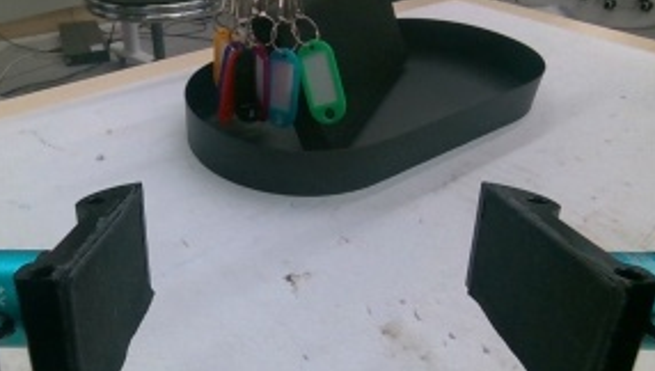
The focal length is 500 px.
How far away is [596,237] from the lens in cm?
28.1

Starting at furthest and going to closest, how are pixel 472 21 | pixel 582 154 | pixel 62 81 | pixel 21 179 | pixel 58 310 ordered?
pixel 62 81, pixel 472 21, pixel 582 154, pixel 21 179, pixel 58 310

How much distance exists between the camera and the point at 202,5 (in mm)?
1084

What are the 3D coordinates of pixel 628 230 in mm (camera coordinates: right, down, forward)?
(161, 25, 289)

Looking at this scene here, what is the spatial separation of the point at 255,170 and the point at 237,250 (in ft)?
0.176

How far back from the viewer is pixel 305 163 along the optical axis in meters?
0.273

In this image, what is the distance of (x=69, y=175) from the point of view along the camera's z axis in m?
0.284

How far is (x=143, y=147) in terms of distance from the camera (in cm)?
31.6

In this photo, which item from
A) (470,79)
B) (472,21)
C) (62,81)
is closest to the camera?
(470,79)

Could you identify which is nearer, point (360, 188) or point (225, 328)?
point (225, 328)

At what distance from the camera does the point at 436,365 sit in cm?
20.1

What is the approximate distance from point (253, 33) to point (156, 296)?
0.157 meters

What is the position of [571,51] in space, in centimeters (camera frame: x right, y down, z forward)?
(23.6, -13.1, 52.7)

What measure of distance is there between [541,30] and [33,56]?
6.755 ft

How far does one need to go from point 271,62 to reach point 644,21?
3209 mm

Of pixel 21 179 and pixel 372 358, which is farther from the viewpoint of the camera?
pixel 21 179

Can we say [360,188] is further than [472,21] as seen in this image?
No

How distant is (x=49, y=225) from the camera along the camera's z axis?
0.805 feet

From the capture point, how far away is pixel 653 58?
20.61 inches

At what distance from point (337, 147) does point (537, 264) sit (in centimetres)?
23.5

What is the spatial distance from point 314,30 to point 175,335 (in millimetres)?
188

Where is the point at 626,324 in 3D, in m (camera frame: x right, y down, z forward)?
(0.042, 0.020, 0.074)

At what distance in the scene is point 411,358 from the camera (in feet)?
0.667
